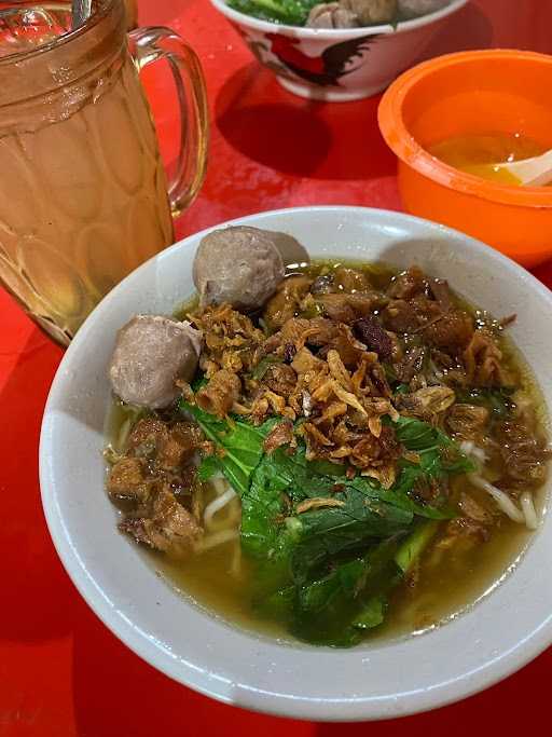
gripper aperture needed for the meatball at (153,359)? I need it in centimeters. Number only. 3.1
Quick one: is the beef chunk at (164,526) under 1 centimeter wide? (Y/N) N.
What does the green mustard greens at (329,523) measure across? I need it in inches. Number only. 3.1
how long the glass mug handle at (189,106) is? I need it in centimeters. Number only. 7.5
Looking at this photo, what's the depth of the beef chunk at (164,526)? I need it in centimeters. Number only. 32.3
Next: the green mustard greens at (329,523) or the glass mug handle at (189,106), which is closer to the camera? green mustard greens
